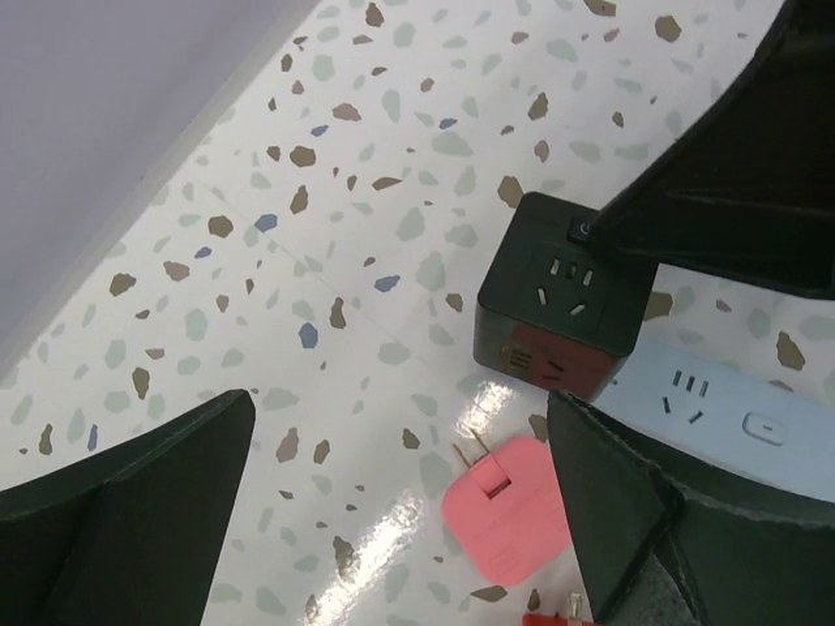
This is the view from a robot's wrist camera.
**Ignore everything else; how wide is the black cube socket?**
0.060 m.

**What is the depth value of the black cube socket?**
0.192 m.

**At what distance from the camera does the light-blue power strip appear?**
0.234 m.

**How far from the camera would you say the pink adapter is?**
0.254 m.

